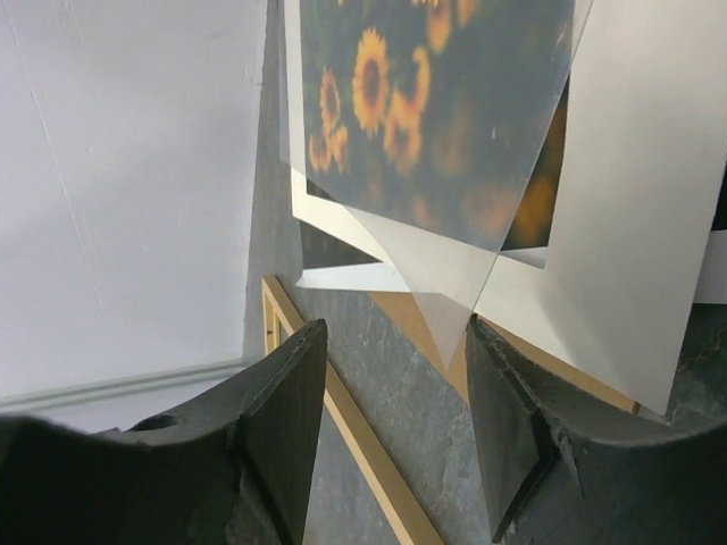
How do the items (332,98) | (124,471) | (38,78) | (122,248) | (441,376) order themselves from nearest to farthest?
(124,471) → (441,376) → (332,98) → (38,78) → (122,248)

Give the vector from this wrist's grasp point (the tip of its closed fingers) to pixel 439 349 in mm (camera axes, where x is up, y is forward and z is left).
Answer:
(-19, 85, -27)

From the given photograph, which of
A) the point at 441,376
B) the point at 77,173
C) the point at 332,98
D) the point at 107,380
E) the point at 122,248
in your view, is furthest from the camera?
the point at 107,380

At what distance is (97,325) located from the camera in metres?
0.898

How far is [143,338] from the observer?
0.970 m

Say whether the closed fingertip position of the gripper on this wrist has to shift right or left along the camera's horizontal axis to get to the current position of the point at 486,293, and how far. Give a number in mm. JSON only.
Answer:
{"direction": "right", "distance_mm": 38}

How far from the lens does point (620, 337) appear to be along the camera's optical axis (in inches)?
5.21

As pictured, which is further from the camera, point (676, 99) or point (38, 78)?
point (38, 78)

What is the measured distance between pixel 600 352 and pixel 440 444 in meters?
0.129

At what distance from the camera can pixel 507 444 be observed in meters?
0.089

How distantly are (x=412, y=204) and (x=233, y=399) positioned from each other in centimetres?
17.3

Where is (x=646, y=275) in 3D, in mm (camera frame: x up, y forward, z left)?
(-1, 121, -73)

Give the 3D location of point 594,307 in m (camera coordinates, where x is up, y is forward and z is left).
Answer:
(-0.010, 0.139, -0.068)

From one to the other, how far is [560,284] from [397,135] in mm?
135

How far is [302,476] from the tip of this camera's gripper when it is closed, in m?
0.053

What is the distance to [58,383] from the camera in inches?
39.55

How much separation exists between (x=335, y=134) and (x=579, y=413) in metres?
0.298

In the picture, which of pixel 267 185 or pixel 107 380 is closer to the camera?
pixel 267 185

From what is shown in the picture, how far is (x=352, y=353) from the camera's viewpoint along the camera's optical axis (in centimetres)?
36.3

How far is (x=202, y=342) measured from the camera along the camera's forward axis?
1.035 meters

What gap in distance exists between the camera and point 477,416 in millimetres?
122

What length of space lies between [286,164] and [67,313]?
1.869 feet

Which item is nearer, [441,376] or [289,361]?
[289,361]

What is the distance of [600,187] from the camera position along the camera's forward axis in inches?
5.19

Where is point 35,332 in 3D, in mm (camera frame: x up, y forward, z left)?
(-101, 865, 549)

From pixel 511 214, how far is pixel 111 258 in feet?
2.448

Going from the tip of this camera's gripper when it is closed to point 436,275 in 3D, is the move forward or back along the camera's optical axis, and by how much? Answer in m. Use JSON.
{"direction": "forward", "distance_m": 0.077}
